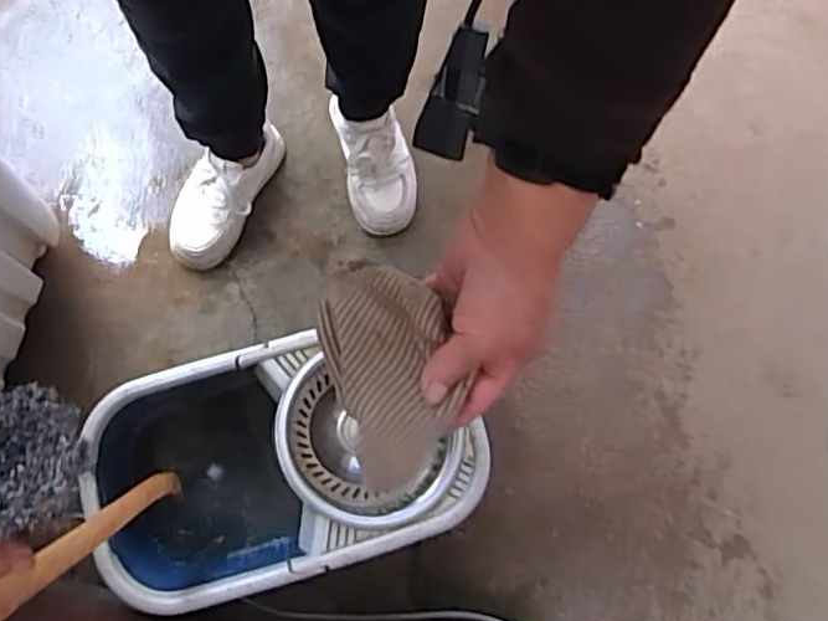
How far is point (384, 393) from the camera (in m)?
0.409
